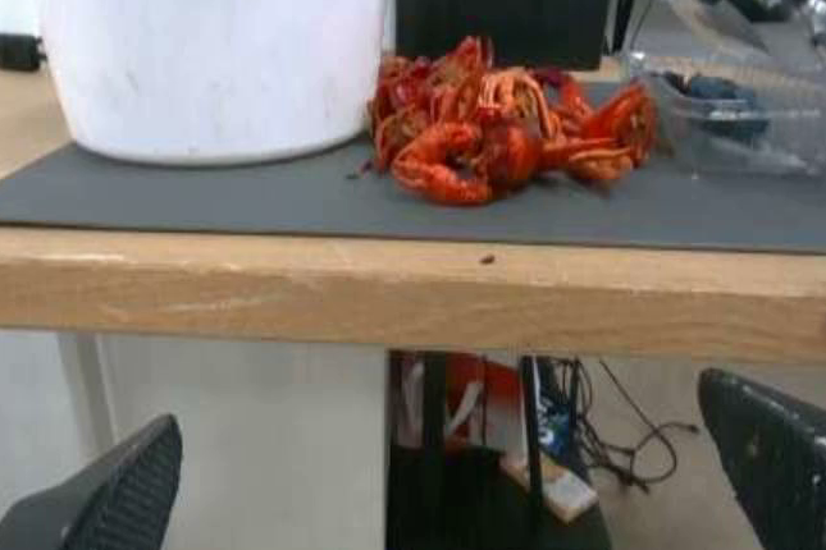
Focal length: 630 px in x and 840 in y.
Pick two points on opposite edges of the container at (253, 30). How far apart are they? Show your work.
Real size ≈ 18.1 cm
Edge pixels: (42, 30), (382, 30)
Size in pixels = 382 − 42 = 340 px
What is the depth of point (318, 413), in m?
1.03
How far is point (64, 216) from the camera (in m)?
0.27
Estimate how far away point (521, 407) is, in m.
1.34
